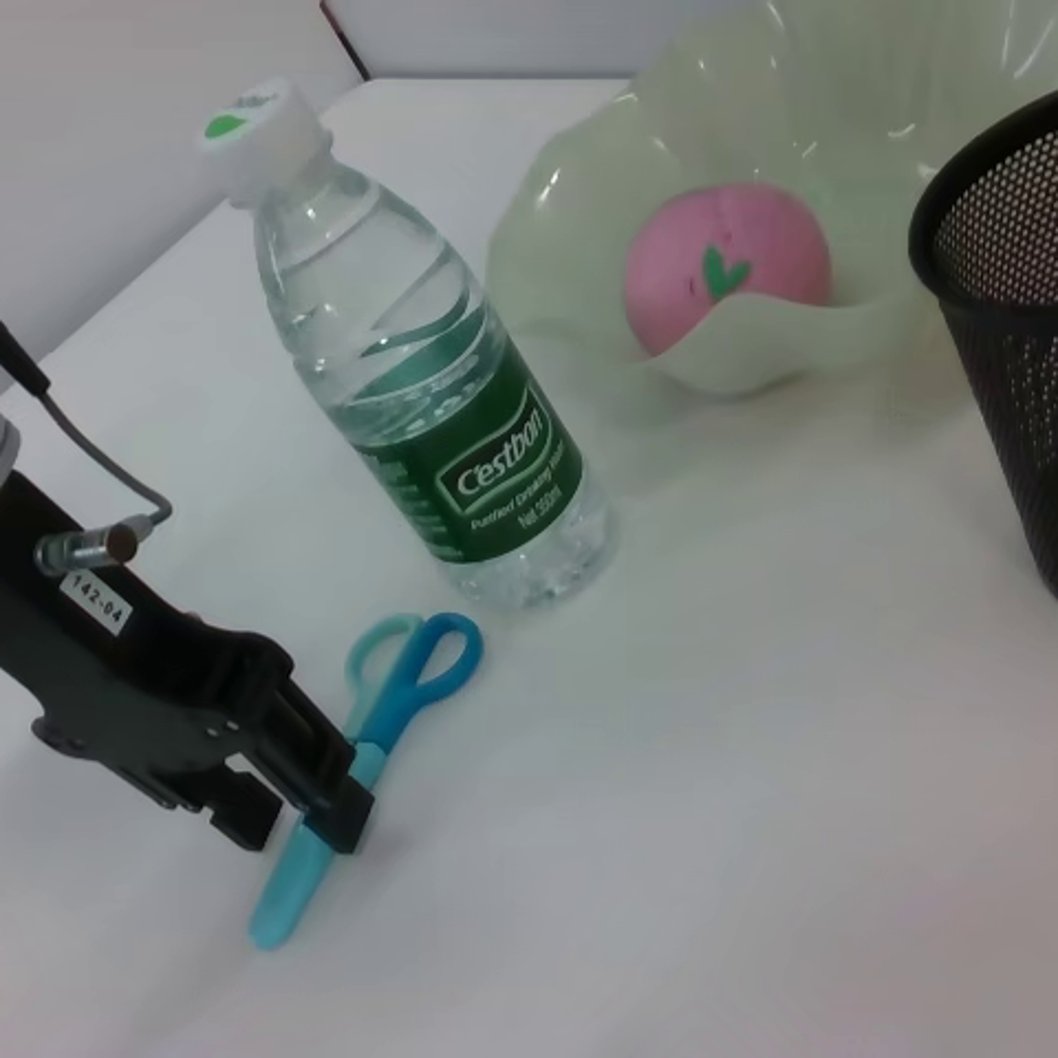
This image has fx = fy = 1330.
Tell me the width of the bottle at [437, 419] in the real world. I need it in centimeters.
About 5.5 cm.
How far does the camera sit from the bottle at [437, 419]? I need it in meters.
About 0.371 m.
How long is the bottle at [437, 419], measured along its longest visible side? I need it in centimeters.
About 17.9 cm.
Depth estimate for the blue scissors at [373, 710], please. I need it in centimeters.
About 42.4 cm.
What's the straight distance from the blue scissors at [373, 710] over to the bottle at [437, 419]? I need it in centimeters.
About 10.5 cm.
